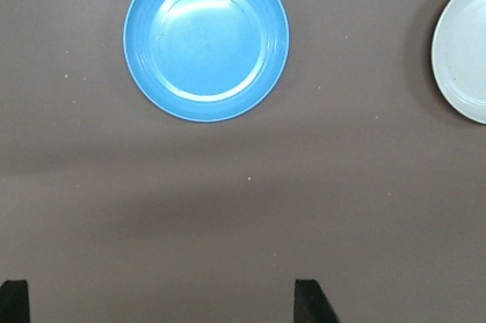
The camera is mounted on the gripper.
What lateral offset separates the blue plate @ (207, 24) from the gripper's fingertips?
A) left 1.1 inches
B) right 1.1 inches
B)
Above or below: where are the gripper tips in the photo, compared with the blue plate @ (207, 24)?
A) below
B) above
A)
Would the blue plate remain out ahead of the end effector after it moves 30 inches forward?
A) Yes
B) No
B)
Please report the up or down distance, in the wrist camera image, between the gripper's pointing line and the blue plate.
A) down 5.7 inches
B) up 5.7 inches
B)
